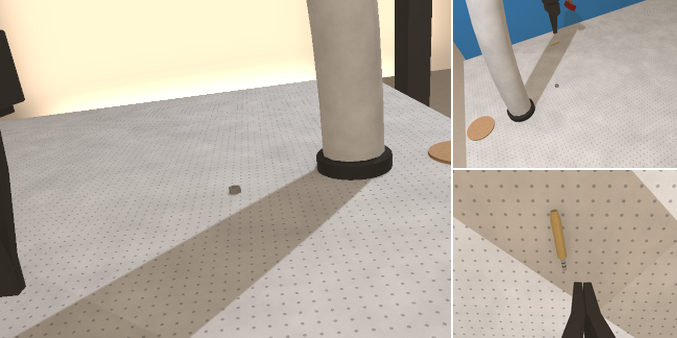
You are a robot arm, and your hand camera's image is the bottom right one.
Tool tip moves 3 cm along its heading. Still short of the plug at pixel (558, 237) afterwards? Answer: Yes.
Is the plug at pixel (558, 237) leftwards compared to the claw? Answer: Yes.
